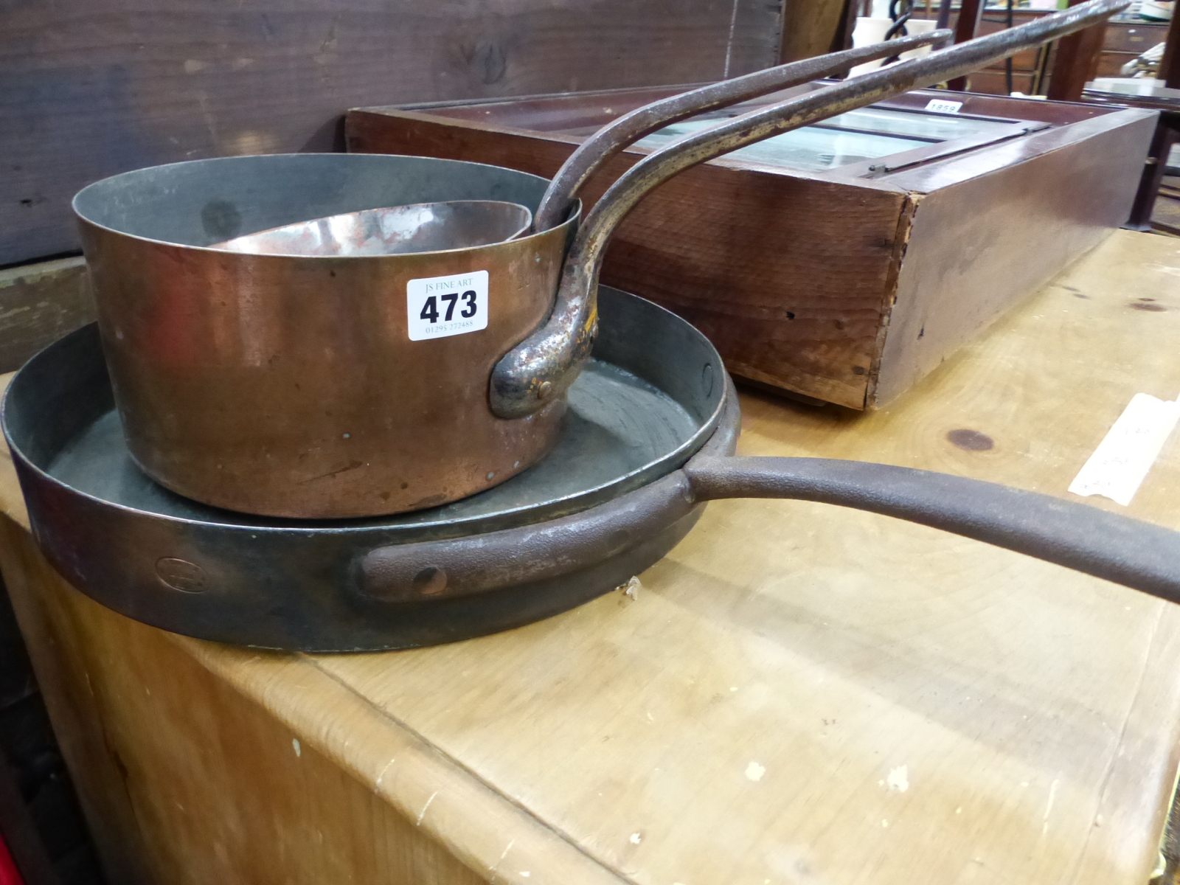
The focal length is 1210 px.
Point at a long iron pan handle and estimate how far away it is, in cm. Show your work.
Location: (705, 104)
Endpoints: (538, 206), (949, 29)
Span in pixels = √((949 - 538)² + (206 - 29)²) = 447 px
Physical span ≈ 20.9 cm
Depth = focal length · physical span / span in pixels = 1210 · 20.9 / 447 = 56.6 cm
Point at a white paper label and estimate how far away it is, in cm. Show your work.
Location: (446, 304)
Endpoints: (406, 316), (487, 293)
Span in pixels = √((487 - 406)² + (316 - 293)²) = 84 px
Physical span ≈ 3.3 cm
Depth = focal length · physical span / span in pixels = 1210 · 3.3 / 84 = 47.5 cm
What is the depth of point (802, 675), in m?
0.498
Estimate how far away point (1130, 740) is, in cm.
47.1
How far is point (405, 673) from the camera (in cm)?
49.2
